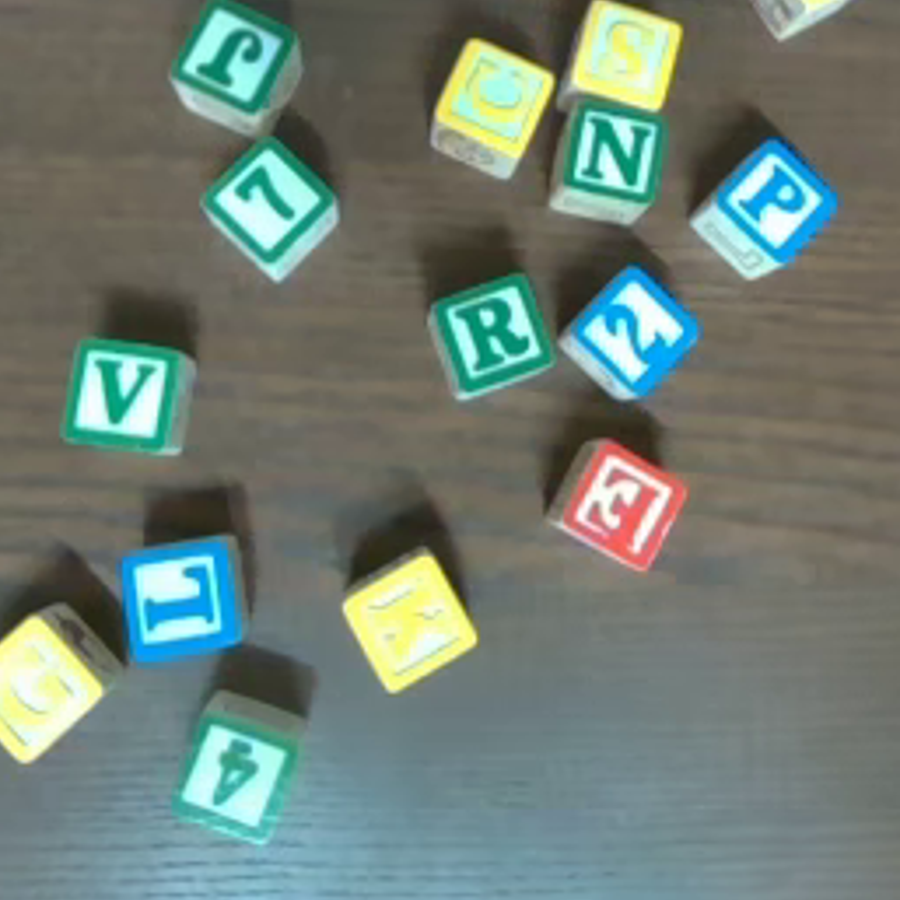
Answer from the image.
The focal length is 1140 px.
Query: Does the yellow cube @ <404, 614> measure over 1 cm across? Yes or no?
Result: yes
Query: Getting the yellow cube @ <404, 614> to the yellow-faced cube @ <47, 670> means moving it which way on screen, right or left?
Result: left
